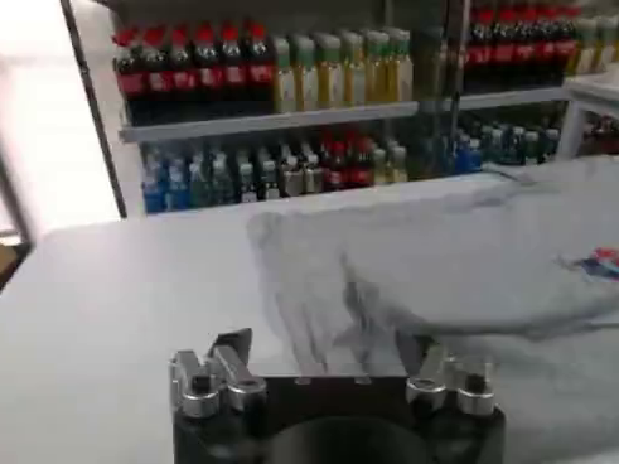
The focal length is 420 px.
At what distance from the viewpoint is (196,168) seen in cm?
123.1

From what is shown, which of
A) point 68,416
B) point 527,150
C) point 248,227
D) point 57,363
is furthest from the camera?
point 527,150

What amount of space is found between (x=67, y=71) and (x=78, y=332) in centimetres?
163.7

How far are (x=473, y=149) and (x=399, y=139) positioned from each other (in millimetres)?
246

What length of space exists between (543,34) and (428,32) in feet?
1.352

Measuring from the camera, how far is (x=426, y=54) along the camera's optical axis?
1.216m

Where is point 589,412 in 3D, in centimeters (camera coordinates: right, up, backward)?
(16.5, -10.7, -24.6)

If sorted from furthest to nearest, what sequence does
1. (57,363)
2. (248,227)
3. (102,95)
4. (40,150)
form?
(40,150) > (102,95) > (248,227) > (57,363)

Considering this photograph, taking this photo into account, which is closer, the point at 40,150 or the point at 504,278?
the point at 504,278

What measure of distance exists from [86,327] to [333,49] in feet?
3.547

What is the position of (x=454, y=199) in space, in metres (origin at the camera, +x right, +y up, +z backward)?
(0.172, 0.038, -0.499)

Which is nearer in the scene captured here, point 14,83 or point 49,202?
point 14,83

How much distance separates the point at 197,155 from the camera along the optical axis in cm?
135.4

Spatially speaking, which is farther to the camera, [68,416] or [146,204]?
[146,204]

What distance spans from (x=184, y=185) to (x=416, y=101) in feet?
2.481

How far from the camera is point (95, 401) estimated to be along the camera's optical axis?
26.6 centimetres

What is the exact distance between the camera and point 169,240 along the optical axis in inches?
17.90

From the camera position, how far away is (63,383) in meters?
0.280

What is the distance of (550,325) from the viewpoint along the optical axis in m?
0.313

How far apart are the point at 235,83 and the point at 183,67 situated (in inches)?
5.66

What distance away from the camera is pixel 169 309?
34.8 cm

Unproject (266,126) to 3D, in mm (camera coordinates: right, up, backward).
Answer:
(-127, 309, -1224)

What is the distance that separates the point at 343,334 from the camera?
12.31 inches
